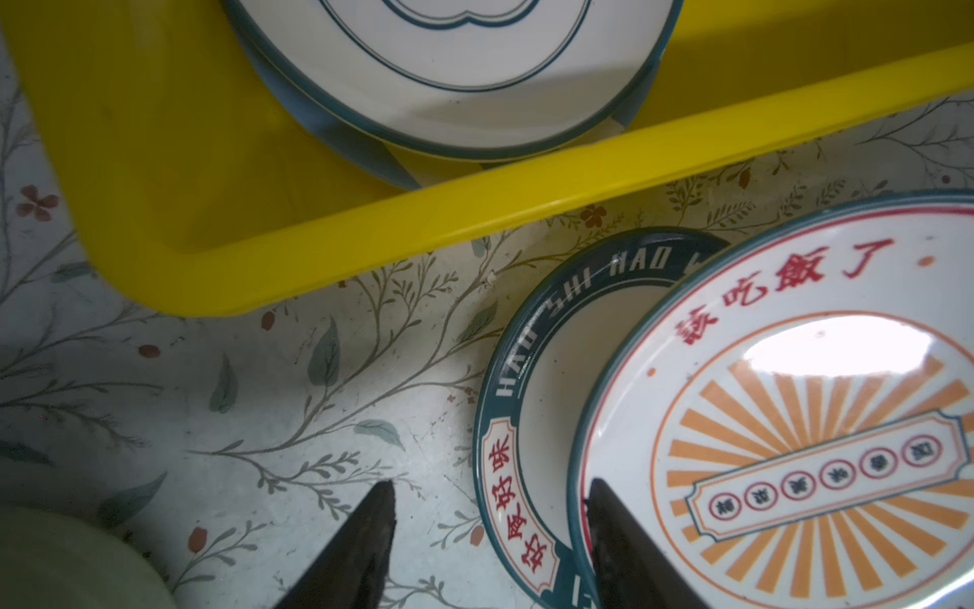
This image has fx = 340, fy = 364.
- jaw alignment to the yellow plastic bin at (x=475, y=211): 0.2 cm left; 7.0 cm up
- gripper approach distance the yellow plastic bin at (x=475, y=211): 1.8 cm
